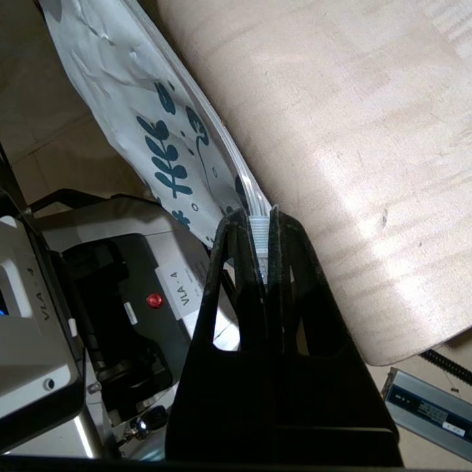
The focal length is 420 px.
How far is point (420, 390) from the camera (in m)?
0.897
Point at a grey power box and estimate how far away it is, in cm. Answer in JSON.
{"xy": [429, 412], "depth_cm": 88.5}
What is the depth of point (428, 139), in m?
0.238
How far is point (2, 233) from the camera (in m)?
0.432
